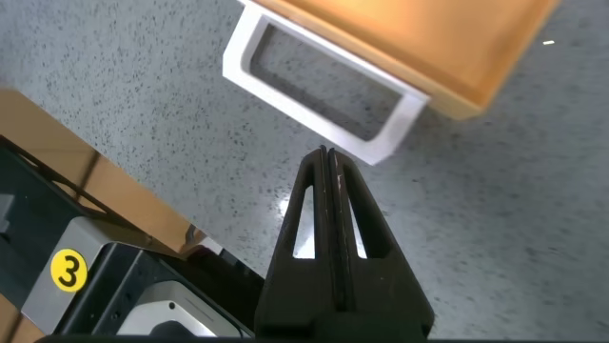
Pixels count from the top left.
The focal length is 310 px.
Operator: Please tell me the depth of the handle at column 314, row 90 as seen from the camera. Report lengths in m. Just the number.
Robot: 0.252
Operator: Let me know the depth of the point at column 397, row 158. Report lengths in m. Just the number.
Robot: 0.239
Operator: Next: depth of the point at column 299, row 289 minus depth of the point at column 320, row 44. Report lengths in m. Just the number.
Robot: -0.132
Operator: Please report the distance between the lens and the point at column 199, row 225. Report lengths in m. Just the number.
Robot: 0.286
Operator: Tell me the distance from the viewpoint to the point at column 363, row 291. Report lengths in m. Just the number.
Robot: 0.069
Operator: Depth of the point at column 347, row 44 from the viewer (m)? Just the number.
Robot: 0.189
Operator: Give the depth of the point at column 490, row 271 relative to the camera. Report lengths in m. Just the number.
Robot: 0.227
